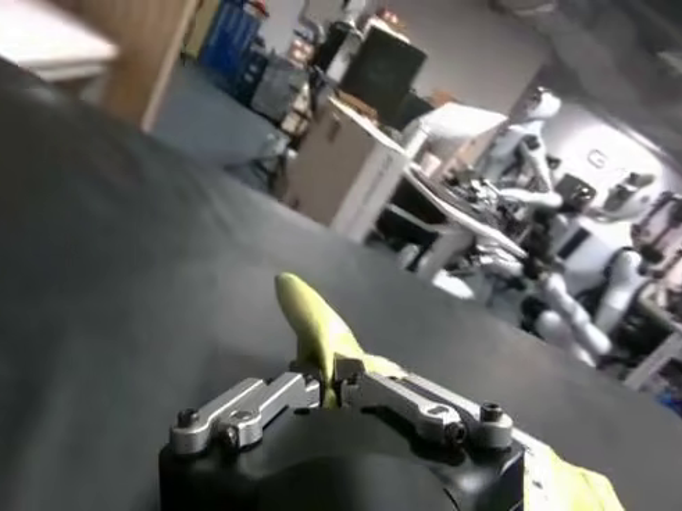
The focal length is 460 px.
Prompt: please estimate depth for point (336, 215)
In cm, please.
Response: 145.4 cm

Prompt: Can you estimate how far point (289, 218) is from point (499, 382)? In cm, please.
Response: 29.0 cm

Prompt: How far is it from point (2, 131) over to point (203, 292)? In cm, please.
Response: 23.8 cm

